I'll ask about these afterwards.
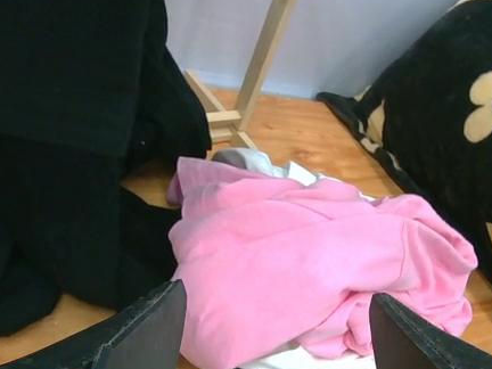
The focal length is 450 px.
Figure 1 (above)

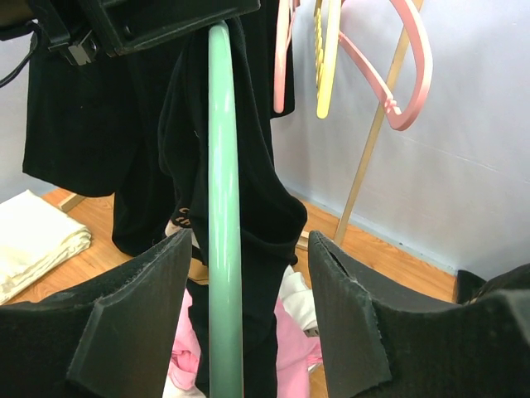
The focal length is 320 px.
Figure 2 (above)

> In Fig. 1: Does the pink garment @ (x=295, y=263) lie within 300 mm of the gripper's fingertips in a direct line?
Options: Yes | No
Yes
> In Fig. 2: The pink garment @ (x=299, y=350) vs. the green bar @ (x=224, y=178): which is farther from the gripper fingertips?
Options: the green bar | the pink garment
the pink garment
